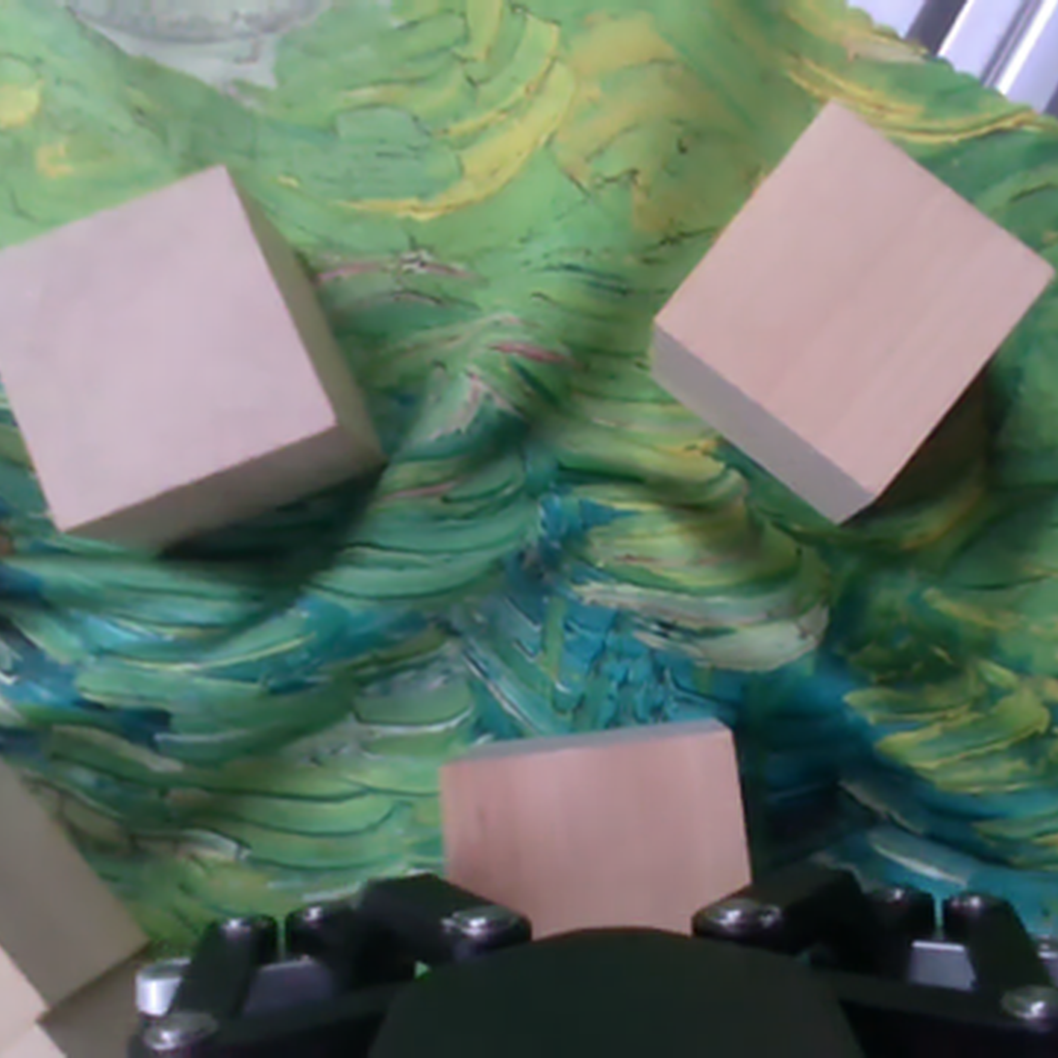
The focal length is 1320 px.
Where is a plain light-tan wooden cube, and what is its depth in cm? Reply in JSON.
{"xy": [850, 304], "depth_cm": 27.2}
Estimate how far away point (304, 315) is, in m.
0.288
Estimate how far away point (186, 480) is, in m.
0.265
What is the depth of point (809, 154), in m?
0.275
